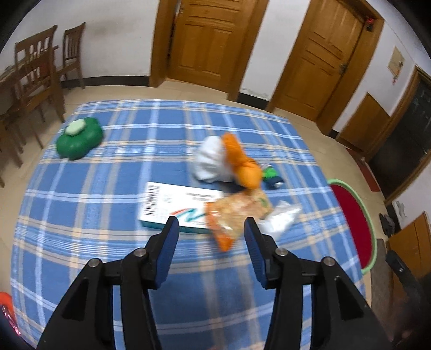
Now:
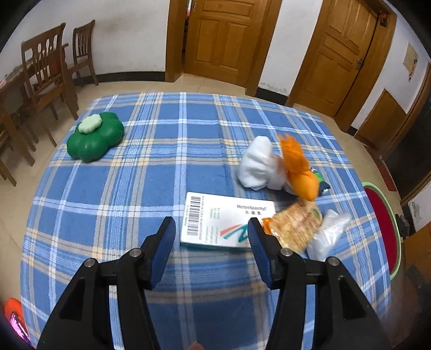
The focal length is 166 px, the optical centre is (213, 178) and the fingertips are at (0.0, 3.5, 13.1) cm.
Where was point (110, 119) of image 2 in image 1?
[92, 124]
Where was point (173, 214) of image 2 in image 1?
[138, 200]
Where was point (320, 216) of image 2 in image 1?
[269, 206]
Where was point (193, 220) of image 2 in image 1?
[150, 203]
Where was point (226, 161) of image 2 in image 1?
[186, 159]
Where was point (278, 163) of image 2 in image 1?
[225, 158]
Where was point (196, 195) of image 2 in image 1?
[154, 184]
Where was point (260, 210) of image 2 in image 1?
[208, 197]
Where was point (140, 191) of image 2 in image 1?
[113, 182]
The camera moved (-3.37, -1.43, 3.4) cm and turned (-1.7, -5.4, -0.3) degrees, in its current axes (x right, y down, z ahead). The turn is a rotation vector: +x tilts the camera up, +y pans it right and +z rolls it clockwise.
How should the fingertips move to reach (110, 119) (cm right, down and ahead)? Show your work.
Same point in image 1: (92, 124)
Lens distortion: too large to triangulate
Depth ≈ 19.8 cm
Right of the camera ≈ -15.2 cm
Down from the camera ≈ -8.6 cm
From the fingertips = (right, down, depth) - fingertips = (-15.2, -8.6, 19.8) - (0.0, 3.5, 13.1) = (-15.2, -12.1, 6.7) cm
Between the fingers? no
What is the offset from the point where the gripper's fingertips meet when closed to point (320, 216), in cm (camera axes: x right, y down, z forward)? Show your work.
Same point in image 1: (269, 206)
Lens distortion: too large to triangulate
Depth ≈ 15.6 cm
Right of the camera ≈ 12.2 cm
Down from the camera ≈ 4.4 cm
From the fingertips = (right, down, depth) - fingertips = (12.2, 4.4, 15.6) - (0.0, 3.5, 13.1) = (12.2, 0.9, 2.5) cm
Between the fingers? no
